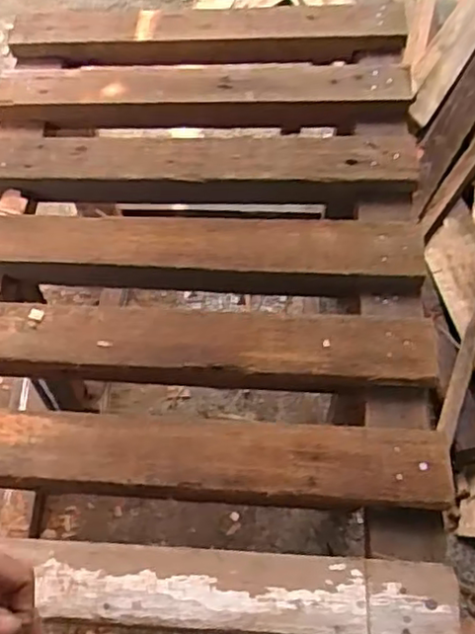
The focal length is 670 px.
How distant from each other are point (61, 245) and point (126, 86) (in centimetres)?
21.7

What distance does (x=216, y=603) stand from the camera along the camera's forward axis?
461mm

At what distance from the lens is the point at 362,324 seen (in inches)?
22.74

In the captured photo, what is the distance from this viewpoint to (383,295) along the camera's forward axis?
619mm

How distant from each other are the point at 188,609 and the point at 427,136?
89.8cm

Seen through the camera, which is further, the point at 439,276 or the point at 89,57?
the point at 439,276

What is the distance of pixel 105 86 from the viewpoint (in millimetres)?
738

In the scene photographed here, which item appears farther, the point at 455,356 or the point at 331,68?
the point at 455,356

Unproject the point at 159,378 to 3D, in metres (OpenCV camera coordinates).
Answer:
(-0.069, 0.054, 0.583)

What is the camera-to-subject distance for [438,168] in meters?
1.118

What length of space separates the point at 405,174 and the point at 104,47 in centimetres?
38.8

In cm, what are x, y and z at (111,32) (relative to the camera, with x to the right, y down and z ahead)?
(-14.8, -33.0, 78.9)

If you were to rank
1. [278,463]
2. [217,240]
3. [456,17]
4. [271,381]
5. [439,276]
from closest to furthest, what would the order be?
1. [278,463]
2. [271,381]
3. [217,240]
4. [439,276]
5. [456,17]

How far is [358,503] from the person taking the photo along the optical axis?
505 mm

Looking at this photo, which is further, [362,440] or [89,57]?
[89,57]

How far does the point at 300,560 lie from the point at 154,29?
618mm

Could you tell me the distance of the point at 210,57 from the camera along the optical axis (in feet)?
2.645

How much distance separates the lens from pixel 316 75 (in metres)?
0.737

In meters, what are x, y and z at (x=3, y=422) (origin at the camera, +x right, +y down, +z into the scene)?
(-0.192, 0.086, 0.539)

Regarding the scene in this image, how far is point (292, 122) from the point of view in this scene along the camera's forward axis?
739 mm

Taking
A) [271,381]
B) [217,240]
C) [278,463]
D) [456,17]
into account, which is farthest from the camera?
[456,17]

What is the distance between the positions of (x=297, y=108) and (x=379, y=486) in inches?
16.38

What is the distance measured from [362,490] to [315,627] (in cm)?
10.5
